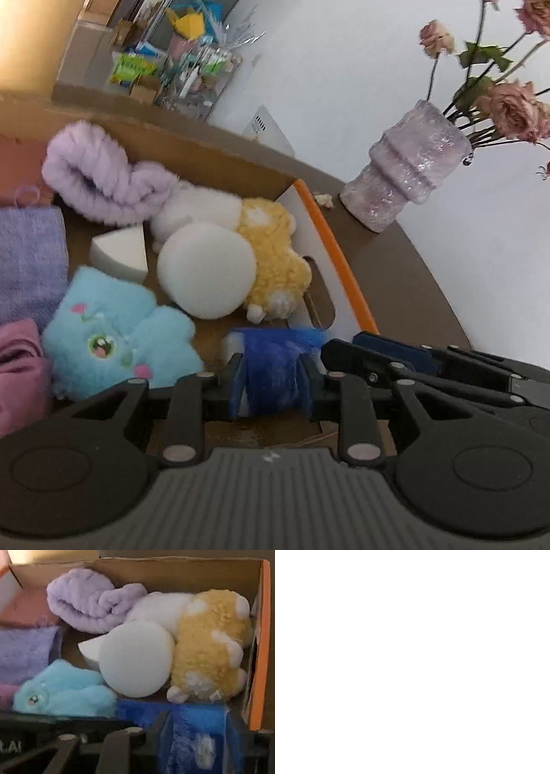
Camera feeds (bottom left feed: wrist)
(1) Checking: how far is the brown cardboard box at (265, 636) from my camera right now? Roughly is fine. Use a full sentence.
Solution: From the lens, the brown cardboard box at (265, 636) is about 18 centimetres away.
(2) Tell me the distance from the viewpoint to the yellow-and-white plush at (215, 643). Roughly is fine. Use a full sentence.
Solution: The yellow-and-white plush at (215, 643) appears at a camera distance of 22 centimetres.
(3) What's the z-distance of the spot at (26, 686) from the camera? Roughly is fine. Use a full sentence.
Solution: The estimated depth of the spot at (26, 686) from the camera is 25 centimetres.
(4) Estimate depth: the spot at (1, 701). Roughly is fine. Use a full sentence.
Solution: Judging by eye, the spot at (1, 701) is 24 centimetres from the camera.
